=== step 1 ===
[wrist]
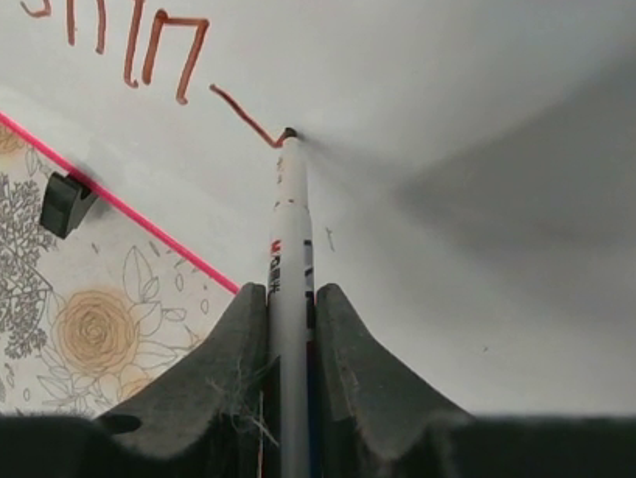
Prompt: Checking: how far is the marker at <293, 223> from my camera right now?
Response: 6.0 inches

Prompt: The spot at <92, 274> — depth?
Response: 11.9 inches

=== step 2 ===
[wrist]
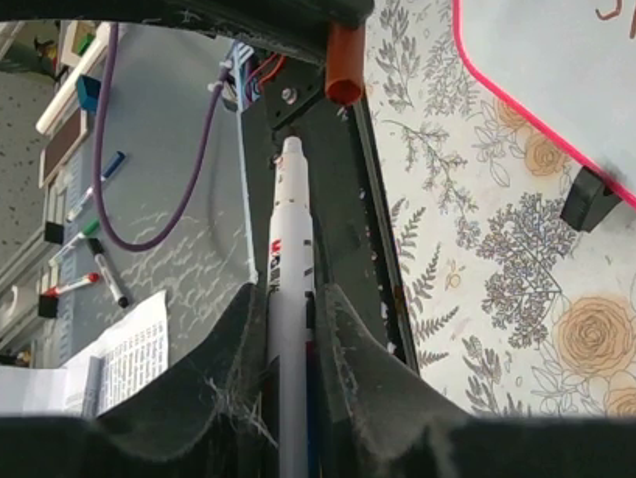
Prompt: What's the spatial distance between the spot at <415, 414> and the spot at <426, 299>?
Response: 13.5 inches

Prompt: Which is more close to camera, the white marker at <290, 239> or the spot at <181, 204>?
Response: the white marker at <290, 239>

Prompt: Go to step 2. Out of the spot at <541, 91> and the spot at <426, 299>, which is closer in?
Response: the spot at <541, 91>

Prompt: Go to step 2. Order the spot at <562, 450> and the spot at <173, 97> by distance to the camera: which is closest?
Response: the spot at <562, 450>

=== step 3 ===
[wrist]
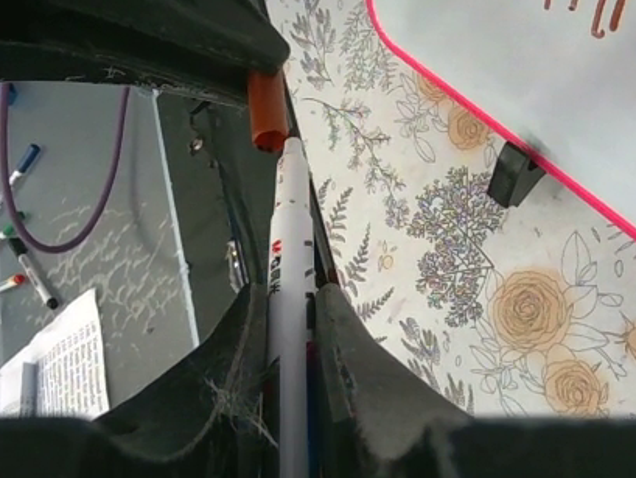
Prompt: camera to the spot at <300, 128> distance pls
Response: 18.2 inches

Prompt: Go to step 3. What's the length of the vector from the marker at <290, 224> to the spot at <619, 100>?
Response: 6.2 inches

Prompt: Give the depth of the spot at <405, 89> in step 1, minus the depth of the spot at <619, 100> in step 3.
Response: -3.7 inches

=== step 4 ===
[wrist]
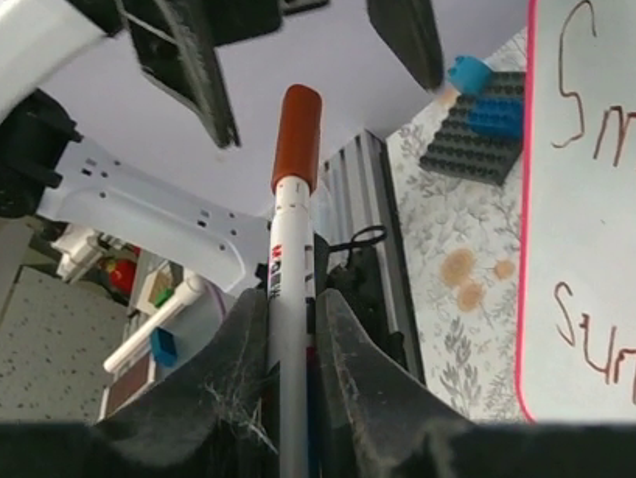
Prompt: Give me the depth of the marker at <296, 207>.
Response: 6.1 inches

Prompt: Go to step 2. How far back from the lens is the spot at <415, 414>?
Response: 3.1 inches

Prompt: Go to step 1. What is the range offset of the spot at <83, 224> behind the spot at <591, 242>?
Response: 5.8 inches

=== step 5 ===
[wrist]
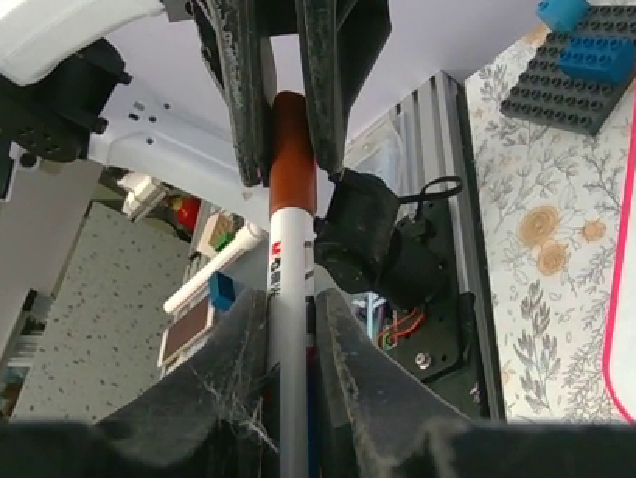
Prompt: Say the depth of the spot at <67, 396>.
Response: 91.0 inches

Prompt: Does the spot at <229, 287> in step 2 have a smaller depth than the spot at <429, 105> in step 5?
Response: yes

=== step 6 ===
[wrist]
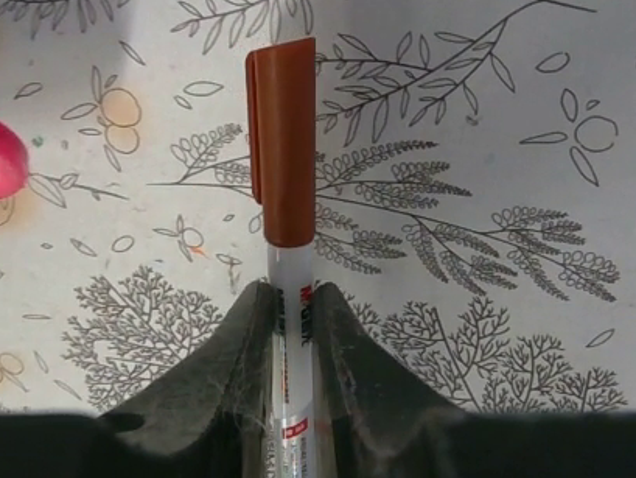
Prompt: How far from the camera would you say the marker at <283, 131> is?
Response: 5.0 inches

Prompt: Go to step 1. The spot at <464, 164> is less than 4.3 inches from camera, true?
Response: no

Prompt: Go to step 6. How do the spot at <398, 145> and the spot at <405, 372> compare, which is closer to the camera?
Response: the spot at <405, 372>

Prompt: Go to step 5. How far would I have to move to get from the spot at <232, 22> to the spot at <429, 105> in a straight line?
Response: 26.4 inches

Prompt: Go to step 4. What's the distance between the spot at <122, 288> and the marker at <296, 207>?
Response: 110.4 inches

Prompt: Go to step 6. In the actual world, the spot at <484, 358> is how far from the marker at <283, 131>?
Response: 3.2 inches

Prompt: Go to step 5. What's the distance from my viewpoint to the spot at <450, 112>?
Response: 30.1 inches

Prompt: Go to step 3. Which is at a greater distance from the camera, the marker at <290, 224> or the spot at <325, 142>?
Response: the spot at <325, 142>

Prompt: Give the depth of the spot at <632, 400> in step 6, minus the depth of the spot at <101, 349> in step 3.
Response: -16.6 inches

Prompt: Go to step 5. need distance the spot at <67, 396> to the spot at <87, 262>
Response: 21.6 inches

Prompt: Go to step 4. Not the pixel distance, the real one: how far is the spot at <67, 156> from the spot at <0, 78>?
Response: 4.4 inches

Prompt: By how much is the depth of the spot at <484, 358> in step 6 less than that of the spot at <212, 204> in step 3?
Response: 13.3 inches

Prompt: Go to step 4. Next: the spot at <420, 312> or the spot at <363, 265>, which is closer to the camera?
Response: the spot at <420, 312>

